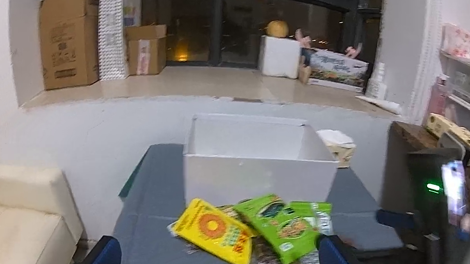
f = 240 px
What is the longest measurement of the yellow bag? In meters, please.
Answer: 0.127
In terms of depth, which comes first from the camera: the yellow bag or the white box at x=279, y=55?
Answer: yellow bag
